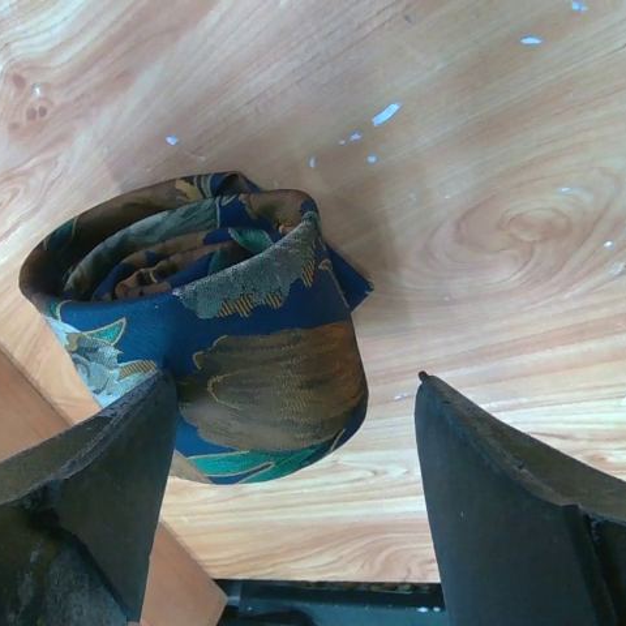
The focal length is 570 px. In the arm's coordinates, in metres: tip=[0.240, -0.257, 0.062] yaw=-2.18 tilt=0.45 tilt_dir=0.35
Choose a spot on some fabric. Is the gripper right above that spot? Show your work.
Fabric: at (227, 277)
Where the gripper would land: (295, 384)
Gap right in the image: about -0.015 m
Gap up in the image: about 0.032 m
Image right, in the arm's axes = (cos(yaw), sin(yaw)) = (cos(-2.18), sin(-2.18)) = (-0.572, -0.820)
Image up, in the arm's axes = (-sin(yaw), cos(yaw)) = (0.820, -0.572)
Move = gap right * image right + gap up * image up = -0.015 * (-0.572, -0.820) + 0.032 * (0.820, -0.572) = (0.035, -0.006) m
Goal = tip + move = (0.240, -0.257) + (0.035, -0.006) = (0.275, -0.263) m
Distance to move = sqrt(0.035^2 + (-0.006)^2) = 0.036 m
Lined up (within 0.02 m)? 0.036 >= 0.02, so no
